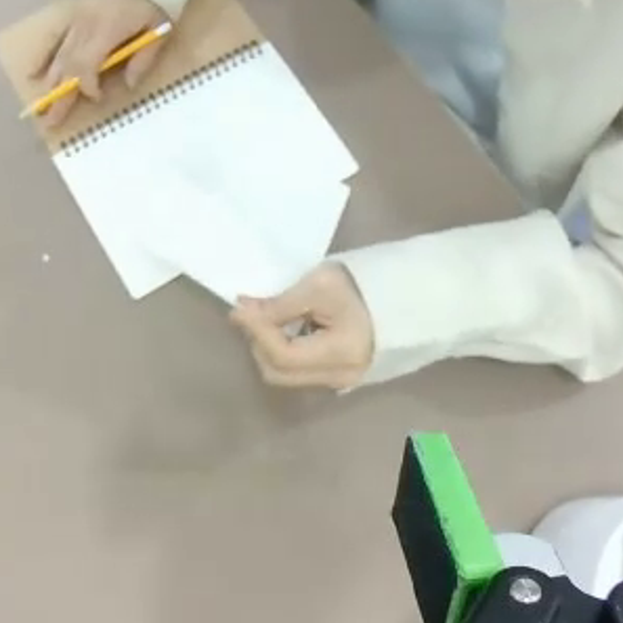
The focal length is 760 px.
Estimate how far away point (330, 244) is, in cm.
58.7
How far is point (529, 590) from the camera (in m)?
0.089
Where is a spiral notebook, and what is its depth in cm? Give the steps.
Pixel: (204, 173)
Endpoints: (99, 240), (301, 85)
Span in pixels = √((301 − 99)² + (240 − 85)²) = 255 px
True span ≈ 20.9 cm
Depth = focal length × true span / span in pixels = 760 × 20.9 / 255 = 62.3 cm
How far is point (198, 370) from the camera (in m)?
0.560
